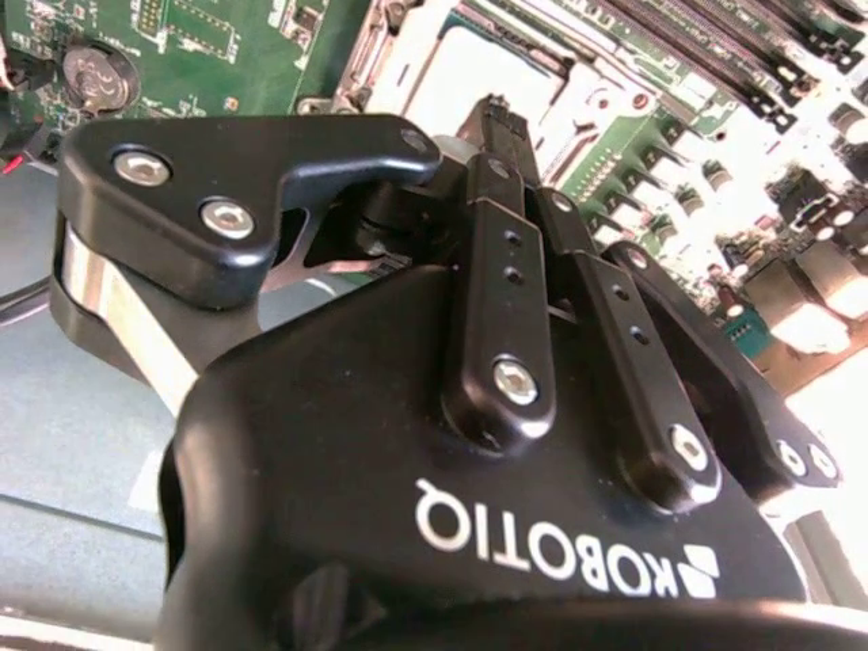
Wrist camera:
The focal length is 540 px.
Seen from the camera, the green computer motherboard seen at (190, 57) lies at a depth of 0.173 meters.
